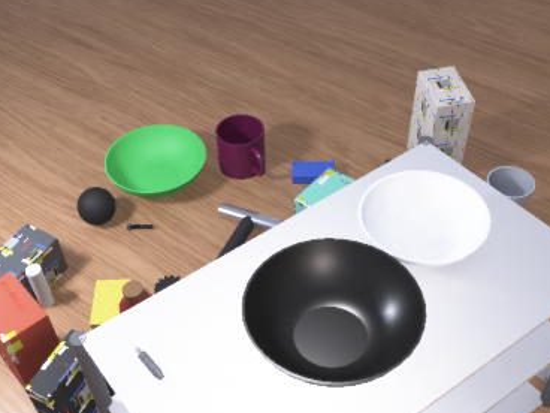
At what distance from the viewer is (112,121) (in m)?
1.466

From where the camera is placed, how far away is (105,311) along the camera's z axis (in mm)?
1089

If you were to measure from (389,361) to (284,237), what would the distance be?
0.702 feet

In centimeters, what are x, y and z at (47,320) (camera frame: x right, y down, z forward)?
(-30.2, 15.1, 93.9)

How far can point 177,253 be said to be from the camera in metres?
1.212

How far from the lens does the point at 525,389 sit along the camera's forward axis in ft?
3.321

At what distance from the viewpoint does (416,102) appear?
1299 mm

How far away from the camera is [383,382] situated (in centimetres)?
71.7

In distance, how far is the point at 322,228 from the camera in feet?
2.840

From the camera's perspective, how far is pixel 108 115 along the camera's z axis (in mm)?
1480

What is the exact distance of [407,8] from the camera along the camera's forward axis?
1.720 m

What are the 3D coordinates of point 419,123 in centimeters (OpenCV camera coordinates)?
(24.7, -14.2, 129.8)

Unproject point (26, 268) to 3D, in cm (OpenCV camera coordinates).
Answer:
(-38.1, 9.4, 108.9)
